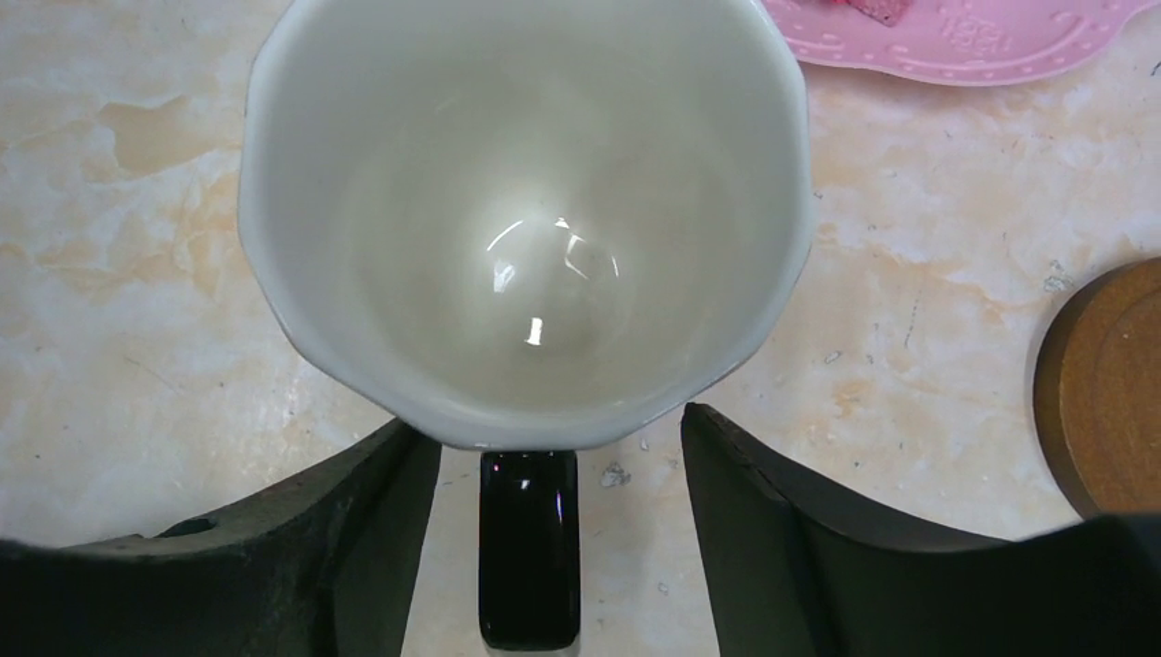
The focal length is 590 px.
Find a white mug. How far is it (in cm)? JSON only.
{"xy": [594, 156], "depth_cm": 12.7}
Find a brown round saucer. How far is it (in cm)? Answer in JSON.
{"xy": [1098, 363], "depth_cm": 19.5}
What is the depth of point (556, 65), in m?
0.11
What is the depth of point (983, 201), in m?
0.21
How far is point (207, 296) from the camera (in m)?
0.20
